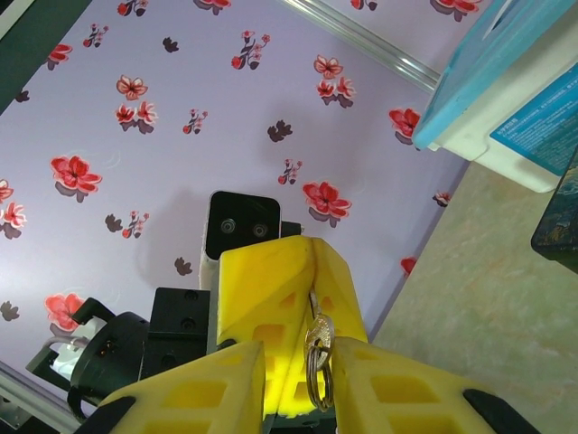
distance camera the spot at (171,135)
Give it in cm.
Approximately 79.5 cm.
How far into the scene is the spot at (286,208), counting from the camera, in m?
Approximately 0.793 m.
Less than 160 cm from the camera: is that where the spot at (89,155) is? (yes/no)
Yes.
